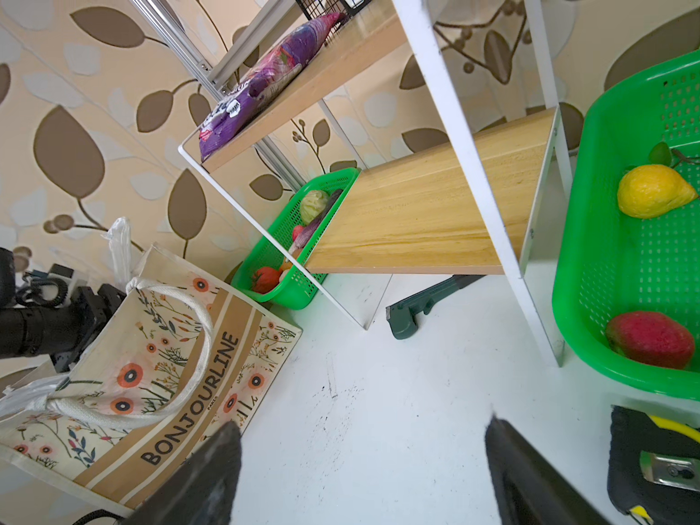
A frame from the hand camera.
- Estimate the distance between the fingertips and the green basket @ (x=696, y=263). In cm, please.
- I estimate 38.9 cm.
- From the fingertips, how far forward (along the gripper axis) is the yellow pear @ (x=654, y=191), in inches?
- 10.0 in more.
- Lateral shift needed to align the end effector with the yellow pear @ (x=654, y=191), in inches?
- Should be 12.2 in to the right.
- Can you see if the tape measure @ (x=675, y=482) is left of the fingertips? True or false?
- false
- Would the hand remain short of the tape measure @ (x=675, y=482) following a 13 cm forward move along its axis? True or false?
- false
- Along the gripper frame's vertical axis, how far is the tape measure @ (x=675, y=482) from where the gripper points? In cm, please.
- Shift 12.9 cm down.
